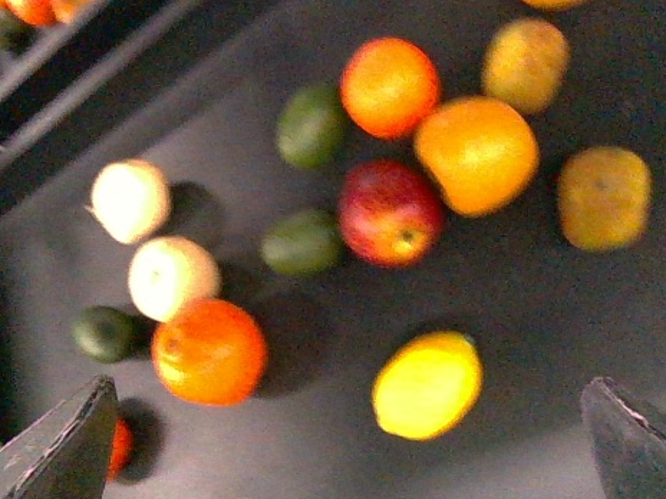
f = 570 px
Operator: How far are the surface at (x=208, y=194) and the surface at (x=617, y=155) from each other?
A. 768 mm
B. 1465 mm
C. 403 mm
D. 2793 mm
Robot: C
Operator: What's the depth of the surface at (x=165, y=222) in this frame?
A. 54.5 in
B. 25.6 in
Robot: B
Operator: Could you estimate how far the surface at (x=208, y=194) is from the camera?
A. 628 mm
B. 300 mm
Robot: A
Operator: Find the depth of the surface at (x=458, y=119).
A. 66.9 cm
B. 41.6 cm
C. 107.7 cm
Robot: B
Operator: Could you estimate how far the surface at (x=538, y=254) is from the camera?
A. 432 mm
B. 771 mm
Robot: A
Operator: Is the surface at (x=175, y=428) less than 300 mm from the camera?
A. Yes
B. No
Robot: B
